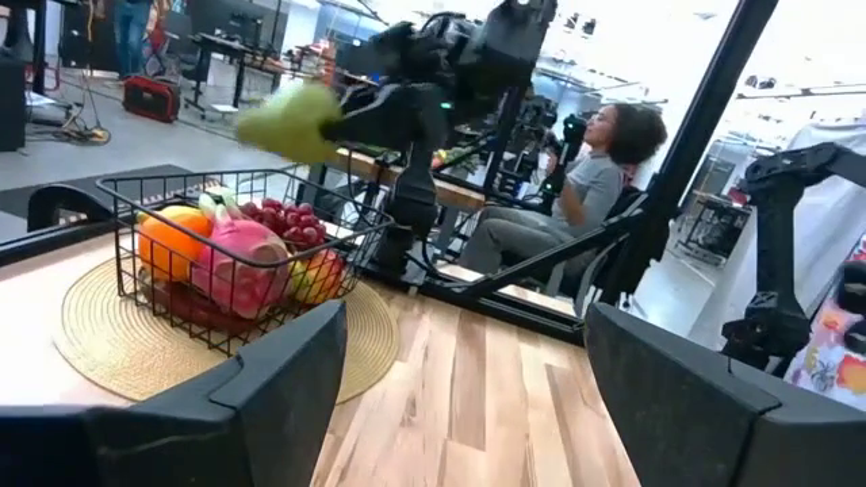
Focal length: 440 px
sideways move needed to align with the basket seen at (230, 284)?
7.9 in left
Where is the pink dragon fruit left-right relative to the gripper fingers, and how far?
7.9 in left
Forward gap along the approach axis between gripper tips and the pink dragon fruit?
approximately 12.1 in
how far in front of the tool tip is the basket, along the approach
approximately 10.6 in
